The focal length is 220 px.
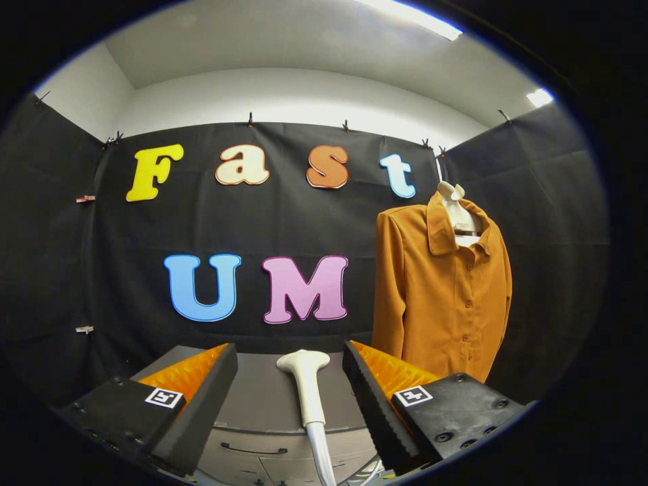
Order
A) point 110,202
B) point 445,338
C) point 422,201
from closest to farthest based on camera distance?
point 445,338
point 110,202
point 422,201

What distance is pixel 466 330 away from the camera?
41.5 centimetres

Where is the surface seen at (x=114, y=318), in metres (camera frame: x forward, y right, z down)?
(0.627, -0.979, 0.409)

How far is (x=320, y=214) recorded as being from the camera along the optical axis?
37.77 inches

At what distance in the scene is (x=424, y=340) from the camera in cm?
39.3

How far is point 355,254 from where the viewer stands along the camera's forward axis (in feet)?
3.189

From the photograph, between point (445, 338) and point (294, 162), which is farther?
point (294, 162)

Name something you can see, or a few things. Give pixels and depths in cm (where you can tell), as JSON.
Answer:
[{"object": "grey desk", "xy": [259, 394], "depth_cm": 31.3}, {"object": "light hanger", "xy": [457, 209]}, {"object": "black cloth wall", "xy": [57, 270]}]

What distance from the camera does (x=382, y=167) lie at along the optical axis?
108.1cm

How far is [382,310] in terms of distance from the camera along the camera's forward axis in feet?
1.436

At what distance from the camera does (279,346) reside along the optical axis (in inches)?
32.36

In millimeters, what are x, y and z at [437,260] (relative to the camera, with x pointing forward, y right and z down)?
(438, 251, 41)

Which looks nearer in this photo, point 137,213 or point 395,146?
point 137,213

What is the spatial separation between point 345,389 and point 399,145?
1.330 m

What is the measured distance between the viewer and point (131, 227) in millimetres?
717

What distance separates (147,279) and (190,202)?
43.7 cm

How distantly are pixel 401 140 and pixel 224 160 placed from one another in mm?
1008

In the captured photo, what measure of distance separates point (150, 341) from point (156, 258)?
454mm
